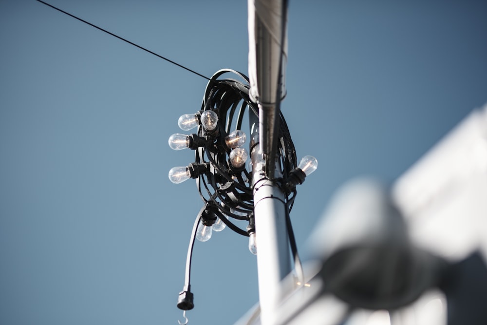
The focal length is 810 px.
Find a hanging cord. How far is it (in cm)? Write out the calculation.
Pixel: (187, 288)
Endpoints: (185, 316), (203, 206)
Span in the image = √((203 − 185)² + (316 − 206)²) = 111 px
Physical span ≈ 29.0 cm
Distance = focal length × physical span / span in the image = 810 × 29.0 / 111 = 211.6 cm
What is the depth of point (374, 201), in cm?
113.5
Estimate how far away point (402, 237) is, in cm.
113.4
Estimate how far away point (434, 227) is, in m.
1.156
